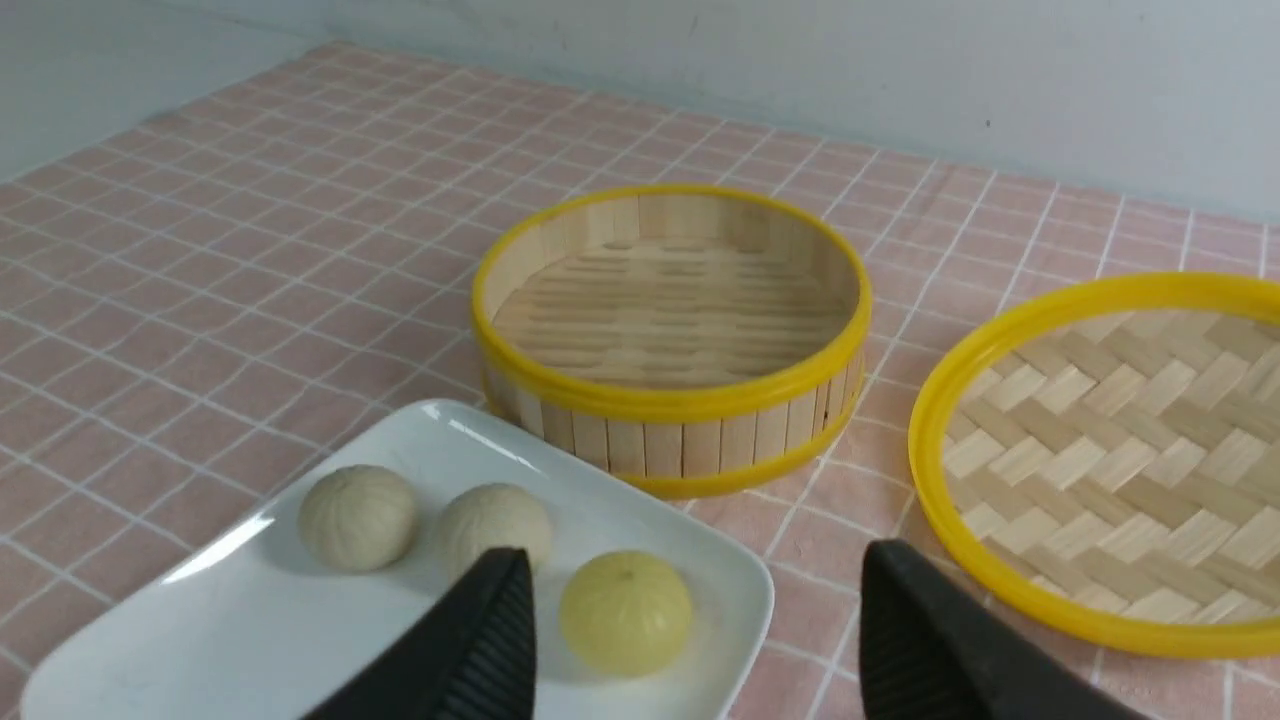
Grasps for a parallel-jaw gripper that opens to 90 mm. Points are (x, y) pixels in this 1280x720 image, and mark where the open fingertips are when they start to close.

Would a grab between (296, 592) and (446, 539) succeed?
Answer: No

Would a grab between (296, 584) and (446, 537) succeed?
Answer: No

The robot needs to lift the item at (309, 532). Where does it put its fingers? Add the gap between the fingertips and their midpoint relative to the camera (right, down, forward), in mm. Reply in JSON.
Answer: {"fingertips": [[285, 567], [443, 508]], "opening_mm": 74, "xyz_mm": [-139, 76, 431]}

